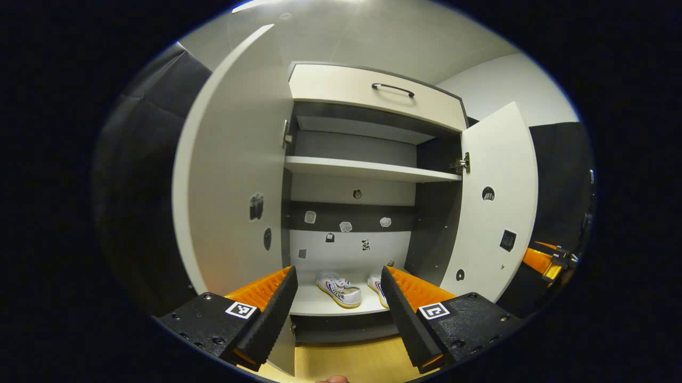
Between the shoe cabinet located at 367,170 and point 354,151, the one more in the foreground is the shoe cabinet located at 367,170.
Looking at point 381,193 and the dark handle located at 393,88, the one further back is point 381,193.
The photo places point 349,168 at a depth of 38 cm.
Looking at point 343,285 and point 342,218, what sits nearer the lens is point 343,285.
